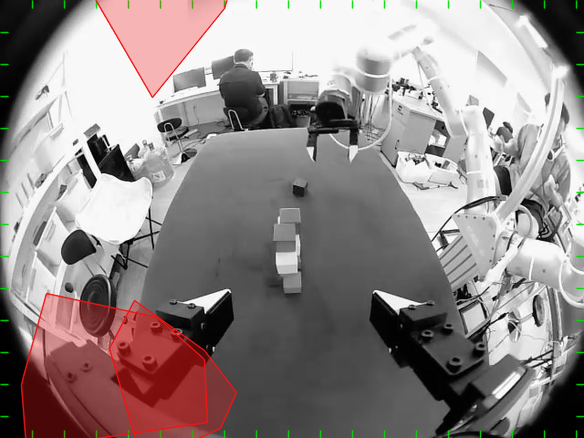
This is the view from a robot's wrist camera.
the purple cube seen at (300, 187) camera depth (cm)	46.9
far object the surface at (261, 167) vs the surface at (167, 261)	surface at (261, 167)
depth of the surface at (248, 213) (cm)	44.6
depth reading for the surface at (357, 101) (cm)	240.9
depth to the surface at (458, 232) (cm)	91.7
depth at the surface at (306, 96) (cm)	242.3
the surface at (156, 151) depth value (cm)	146.4
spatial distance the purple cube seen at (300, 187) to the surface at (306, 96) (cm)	266.4
